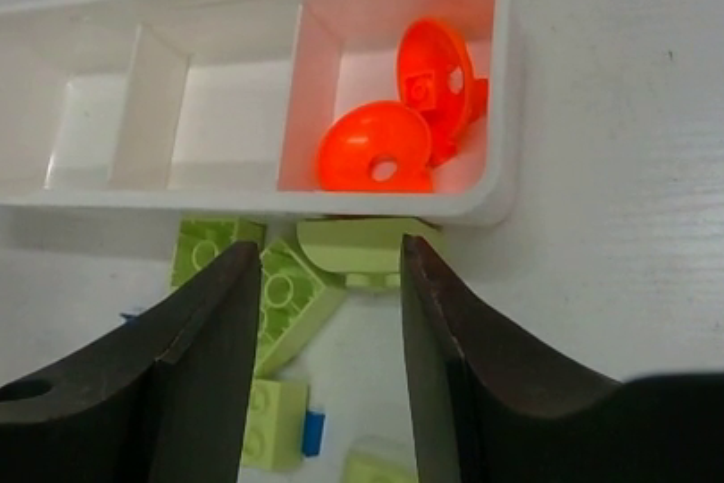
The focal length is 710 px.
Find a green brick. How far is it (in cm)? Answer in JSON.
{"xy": [276, 408], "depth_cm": 26.5}
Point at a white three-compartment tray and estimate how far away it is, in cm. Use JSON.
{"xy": [181, 93], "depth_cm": 35.1}
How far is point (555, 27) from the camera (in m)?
0.281
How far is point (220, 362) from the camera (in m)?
0.106
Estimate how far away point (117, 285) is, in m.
0.344
